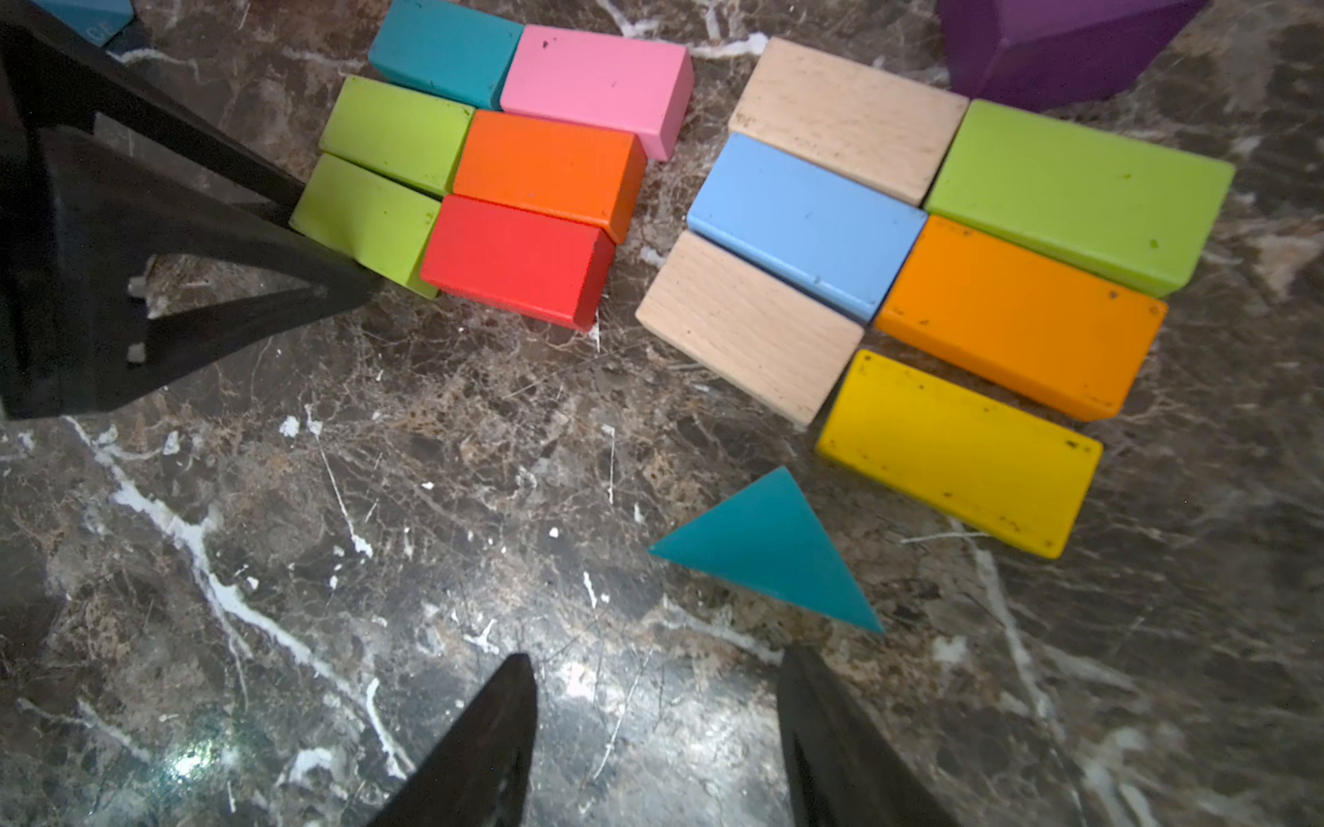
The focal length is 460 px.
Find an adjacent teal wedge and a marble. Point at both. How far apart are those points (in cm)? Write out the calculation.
Adjacent teal wedge: pixel (760, 544), depth ≈ 11.0 cm
Marble: pixel (388, 504), depth ≈ 17.0 cm
Difference across the image ≈ 12.3 cm
Depth difference = 17.0 - 11.0 = 6.0 cm
Total distance = √(difference across the image² + depth difference²) = √(12.3² + 6.0²) = 13.7 cm
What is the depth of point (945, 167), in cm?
12.4
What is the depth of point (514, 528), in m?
0.16
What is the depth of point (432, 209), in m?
0.16
